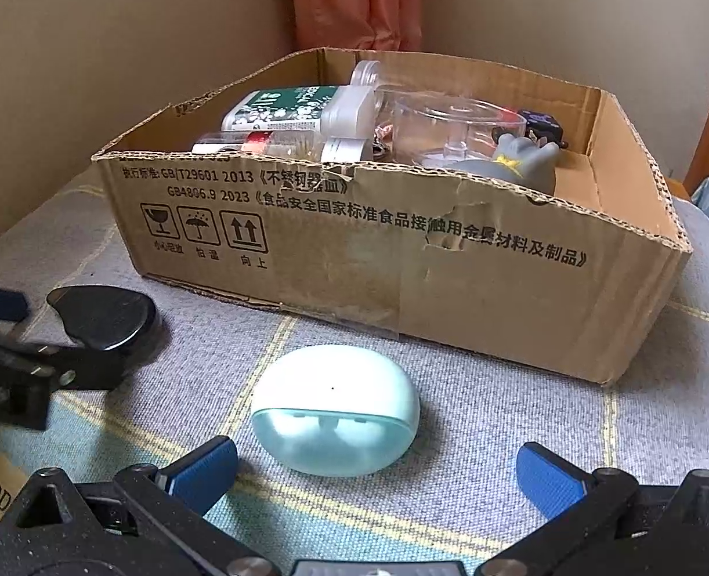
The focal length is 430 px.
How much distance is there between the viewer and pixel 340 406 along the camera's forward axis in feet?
0.447

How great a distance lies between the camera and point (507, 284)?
142 mm

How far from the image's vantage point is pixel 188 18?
0.491 metres

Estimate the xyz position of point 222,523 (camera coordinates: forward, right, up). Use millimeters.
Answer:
(126, -46, -78)

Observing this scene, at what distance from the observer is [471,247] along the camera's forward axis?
13.8cm

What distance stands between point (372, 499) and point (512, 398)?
0.226ft

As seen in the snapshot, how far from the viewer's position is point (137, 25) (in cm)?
41.2

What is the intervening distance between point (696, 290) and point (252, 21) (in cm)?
73.6

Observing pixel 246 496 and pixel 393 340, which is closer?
pixel 246 496

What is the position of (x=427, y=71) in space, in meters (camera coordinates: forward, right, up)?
(0.322, 0.057, 0.181)

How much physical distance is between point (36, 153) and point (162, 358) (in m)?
0.339

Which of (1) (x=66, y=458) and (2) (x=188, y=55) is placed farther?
(2) (x=188, y=55)

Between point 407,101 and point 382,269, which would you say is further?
point 407,101

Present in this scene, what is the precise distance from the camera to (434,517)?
4.99 inches

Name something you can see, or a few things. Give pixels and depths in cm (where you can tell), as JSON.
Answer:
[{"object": "pale mint earbud case", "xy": [335, 408], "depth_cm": 13.6}, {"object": "green-labelled bottle", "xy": [289, 109], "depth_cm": 23.0}, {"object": "cardboard box", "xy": [393, 248], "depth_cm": 15.0}, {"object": "clear plastic container", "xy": [451, 126]}, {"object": "grey figurine", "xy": [521, 161], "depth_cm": 18.7}]

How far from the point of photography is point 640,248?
112 millimetres

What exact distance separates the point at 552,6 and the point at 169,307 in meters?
1.014

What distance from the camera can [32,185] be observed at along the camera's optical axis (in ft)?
1.132
